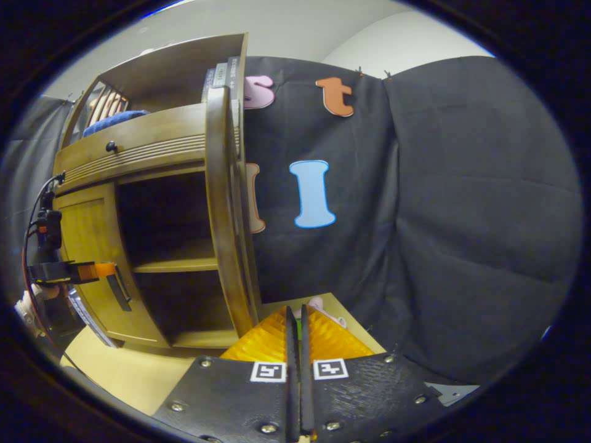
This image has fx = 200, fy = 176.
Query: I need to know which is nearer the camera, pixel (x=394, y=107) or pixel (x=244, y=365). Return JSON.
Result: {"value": "pixel (x=244, y=365)"}
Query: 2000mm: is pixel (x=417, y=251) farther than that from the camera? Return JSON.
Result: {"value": false}
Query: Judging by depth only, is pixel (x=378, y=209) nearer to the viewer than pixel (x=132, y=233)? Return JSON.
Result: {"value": false}
